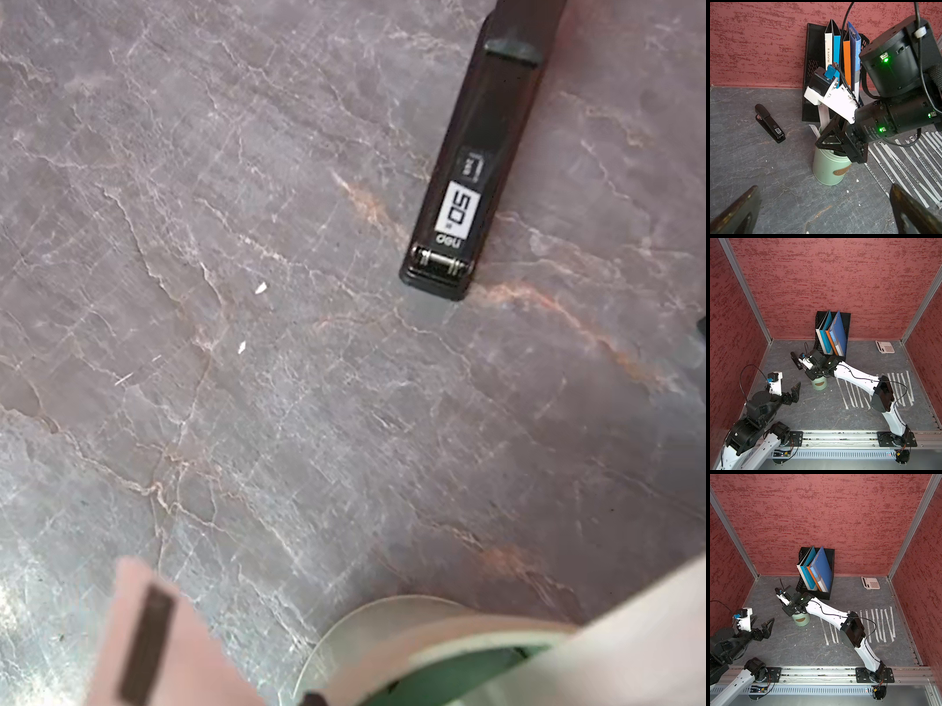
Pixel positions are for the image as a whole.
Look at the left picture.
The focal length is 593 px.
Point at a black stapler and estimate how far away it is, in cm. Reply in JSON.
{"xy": [495, 110], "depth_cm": 24.5}
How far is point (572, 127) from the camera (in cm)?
29.0
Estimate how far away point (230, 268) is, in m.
0.29
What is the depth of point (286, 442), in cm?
26.7
